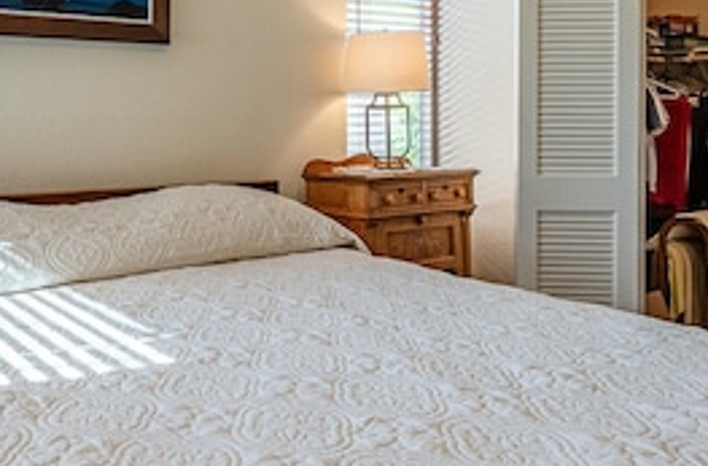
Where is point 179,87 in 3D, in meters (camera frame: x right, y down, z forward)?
(-0.66, -0.55, 2.77)

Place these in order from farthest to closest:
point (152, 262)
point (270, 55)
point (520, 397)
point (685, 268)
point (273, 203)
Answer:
point (685, 268) → point (270, 55) → point (273, 203) → point (152, 262) → point (520, 397)

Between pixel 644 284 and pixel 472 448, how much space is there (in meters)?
2.60

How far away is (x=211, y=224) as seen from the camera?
230 centimetres

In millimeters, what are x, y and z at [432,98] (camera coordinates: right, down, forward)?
(352, -677, 3885)

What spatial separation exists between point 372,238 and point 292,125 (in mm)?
584

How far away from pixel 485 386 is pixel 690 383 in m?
0.35

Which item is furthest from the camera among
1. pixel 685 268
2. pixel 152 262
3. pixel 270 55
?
pixel 685 268

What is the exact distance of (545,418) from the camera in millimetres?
1278

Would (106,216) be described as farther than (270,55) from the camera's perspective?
No

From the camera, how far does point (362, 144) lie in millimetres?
3587

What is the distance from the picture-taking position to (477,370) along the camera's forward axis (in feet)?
4.89

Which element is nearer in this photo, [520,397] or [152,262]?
[520,397]

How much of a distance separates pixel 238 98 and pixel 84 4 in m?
0.78

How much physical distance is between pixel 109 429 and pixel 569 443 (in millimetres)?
631

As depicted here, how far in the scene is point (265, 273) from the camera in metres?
2.18

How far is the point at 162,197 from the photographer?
2.36 m

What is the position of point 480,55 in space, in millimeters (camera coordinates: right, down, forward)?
(560, -851, 3741)

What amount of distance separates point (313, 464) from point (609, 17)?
275 cm

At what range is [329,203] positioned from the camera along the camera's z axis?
3132mm

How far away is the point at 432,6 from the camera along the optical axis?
382 centimetres

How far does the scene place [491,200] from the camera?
382cm
